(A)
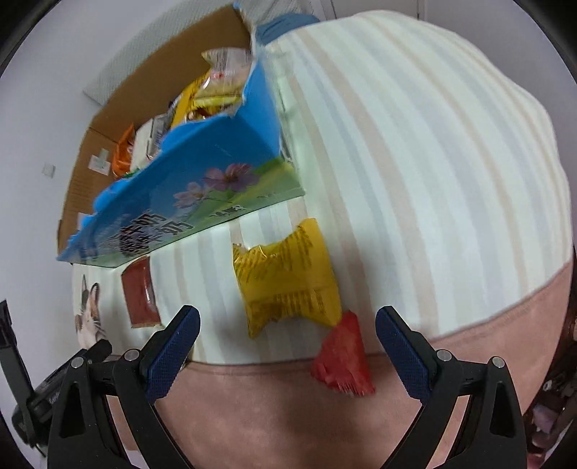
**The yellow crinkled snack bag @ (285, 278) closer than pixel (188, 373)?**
yes

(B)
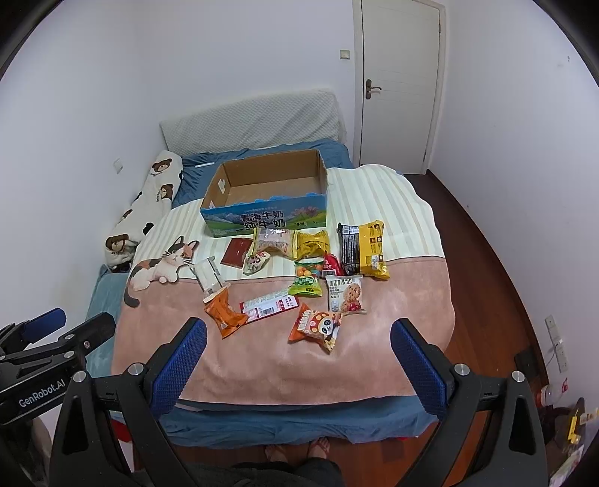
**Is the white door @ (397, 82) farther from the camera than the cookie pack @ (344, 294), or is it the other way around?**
white door

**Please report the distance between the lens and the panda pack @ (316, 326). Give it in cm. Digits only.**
44.5

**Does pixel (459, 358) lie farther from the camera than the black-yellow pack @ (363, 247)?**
yes

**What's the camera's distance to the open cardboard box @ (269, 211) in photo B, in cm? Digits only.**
56.5

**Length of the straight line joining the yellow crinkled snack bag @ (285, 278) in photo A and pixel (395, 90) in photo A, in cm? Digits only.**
19.6

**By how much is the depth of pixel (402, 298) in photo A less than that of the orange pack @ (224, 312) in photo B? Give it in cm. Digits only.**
35.7

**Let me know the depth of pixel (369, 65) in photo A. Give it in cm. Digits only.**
16.3

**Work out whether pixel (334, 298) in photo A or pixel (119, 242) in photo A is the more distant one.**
pixel (119, 242) in photo A

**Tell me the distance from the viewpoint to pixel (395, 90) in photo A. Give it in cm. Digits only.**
15.1

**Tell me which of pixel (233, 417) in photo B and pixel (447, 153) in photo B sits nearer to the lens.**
pixel (233, 417) in photo B

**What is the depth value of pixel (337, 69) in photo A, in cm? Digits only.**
17.6

